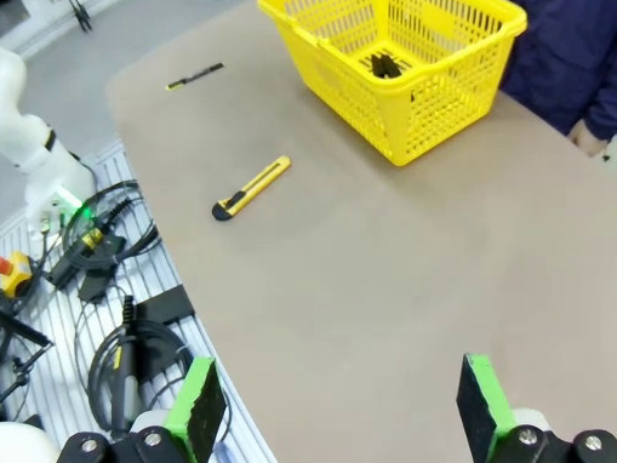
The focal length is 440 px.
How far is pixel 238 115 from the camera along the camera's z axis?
0.819 meters

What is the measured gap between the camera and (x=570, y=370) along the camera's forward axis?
41.1 cm

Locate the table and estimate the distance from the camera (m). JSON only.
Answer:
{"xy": [430, 278], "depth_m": 0.530}

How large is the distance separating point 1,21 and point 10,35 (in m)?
0.170

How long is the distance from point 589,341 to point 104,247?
73.9 centimetres

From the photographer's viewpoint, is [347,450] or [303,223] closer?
[347,450]

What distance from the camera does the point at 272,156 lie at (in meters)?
0.722

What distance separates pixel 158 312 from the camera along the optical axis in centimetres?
63.0

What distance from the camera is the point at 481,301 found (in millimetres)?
491

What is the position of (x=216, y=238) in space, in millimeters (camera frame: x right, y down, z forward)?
(-143, 10, 675)

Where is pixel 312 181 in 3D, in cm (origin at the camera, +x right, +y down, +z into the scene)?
(0.5, -7.7, 67.3)

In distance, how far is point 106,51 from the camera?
2798 mm

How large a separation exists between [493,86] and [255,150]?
405 millimetres

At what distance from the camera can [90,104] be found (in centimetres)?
244.9

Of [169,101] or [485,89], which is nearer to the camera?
[485,89]

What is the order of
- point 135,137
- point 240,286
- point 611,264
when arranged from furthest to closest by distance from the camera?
point 135,137 > point 240,286 > point 611,264

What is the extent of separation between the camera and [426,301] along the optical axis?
0.516 metres

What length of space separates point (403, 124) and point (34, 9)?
386.5 centimetres
